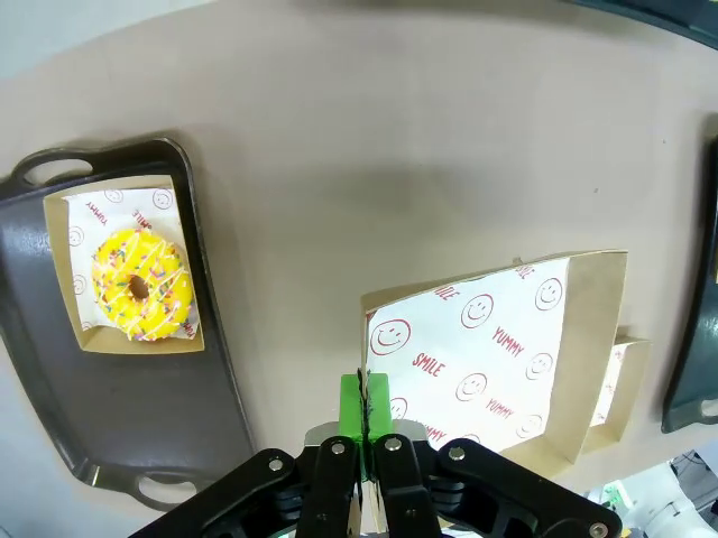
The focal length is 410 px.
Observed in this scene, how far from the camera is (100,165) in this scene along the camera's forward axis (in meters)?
0.281

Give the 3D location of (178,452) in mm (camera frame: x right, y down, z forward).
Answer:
(-201, 201, 397)

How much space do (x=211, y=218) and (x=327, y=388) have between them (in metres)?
0.186

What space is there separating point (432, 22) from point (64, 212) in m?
0.339

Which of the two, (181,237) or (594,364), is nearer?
(594,364)

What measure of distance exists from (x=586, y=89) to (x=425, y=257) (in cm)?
20.3

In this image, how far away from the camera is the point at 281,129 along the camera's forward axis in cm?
29.2

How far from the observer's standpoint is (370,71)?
0.912ft

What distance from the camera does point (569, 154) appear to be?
0.980 ft

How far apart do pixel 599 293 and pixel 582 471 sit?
392 mm

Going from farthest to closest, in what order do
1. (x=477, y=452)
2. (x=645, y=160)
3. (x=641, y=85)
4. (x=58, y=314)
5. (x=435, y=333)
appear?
(x=58, y=314)
(x=645, y=160)
(x=641, y=85)
(x=435, y=333)
(x=477, y=452)

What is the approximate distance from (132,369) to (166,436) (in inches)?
3.55

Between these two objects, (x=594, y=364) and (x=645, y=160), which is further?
(x=645, y=160)

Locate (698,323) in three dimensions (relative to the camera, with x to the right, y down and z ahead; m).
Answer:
(0.391, 0.056, 0.346)

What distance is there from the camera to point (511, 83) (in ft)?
0.919

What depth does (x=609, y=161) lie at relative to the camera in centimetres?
30.0

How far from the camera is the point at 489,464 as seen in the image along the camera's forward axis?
0.092 m

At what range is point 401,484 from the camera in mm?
85

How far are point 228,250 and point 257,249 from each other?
2.5 cm

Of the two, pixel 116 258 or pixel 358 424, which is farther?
pixel 116 258

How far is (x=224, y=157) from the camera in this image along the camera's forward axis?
0.298m

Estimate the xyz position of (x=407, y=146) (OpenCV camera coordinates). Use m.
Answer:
(0.038, -0.098, 0.297)

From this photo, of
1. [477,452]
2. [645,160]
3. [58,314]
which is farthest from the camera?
[58,314]
